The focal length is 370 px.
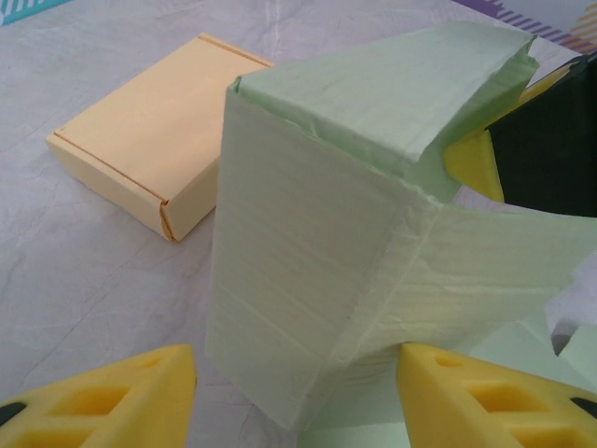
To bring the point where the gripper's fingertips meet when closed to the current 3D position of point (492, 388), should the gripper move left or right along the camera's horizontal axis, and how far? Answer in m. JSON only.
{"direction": "right", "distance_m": 0.038}

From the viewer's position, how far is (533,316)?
0.231 meters

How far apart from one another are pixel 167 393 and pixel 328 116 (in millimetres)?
64

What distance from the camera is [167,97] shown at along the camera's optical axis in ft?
0.849

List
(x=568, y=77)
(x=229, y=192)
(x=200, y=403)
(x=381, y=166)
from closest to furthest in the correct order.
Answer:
(x=381, y=166) < (x=229, y=192) < (x=568, y=77) < (x=200, y=403)

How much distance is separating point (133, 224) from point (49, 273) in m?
0.058

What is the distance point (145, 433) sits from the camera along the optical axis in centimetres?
6.5

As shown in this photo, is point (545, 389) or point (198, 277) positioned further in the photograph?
point (198, 277)

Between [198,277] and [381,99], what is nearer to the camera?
[381,99]

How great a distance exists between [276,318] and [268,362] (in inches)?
0.85

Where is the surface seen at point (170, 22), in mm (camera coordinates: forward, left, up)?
(386, 131, 215)

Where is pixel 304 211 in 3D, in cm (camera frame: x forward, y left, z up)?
(7.1, -0.2, 0.3)

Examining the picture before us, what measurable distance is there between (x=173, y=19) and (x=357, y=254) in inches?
16.43

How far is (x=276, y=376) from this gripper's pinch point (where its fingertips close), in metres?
0.020

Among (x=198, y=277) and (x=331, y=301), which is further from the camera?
(x=198, y=277)

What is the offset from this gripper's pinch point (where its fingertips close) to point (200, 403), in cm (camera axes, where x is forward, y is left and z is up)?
(10.1, 5.0, -6.0)

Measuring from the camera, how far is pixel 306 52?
0.372 metres

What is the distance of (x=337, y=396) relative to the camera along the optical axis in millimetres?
106

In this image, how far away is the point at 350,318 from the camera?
0.080 meters

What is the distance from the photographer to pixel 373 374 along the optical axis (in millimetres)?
102

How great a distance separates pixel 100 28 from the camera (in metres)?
0.373

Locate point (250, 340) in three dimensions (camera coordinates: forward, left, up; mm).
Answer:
(107, 13, -34)

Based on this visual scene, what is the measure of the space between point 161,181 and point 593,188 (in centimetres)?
20.9

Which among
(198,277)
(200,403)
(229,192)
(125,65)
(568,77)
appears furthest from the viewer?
(125,65)

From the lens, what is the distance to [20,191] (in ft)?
0.850

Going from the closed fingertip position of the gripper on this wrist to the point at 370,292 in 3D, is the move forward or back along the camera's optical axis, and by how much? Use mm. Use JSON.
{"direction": "back", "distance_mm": 19}
